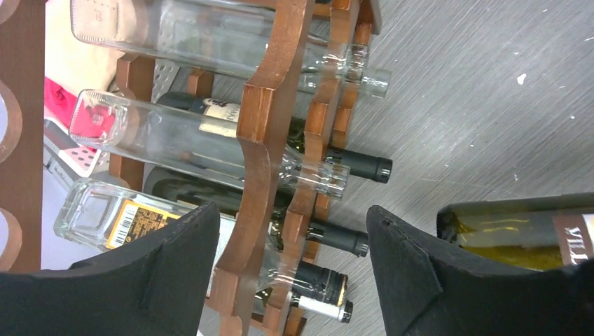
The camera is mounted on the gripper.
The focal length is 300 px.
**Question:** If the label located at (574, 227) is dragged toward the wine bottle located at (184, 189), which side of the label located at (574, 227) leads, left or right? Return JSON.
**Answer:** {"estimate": "left"}

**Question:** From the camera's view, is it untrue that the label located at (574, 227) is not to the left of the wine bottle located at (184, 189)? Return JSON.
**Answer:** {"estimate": "no"}

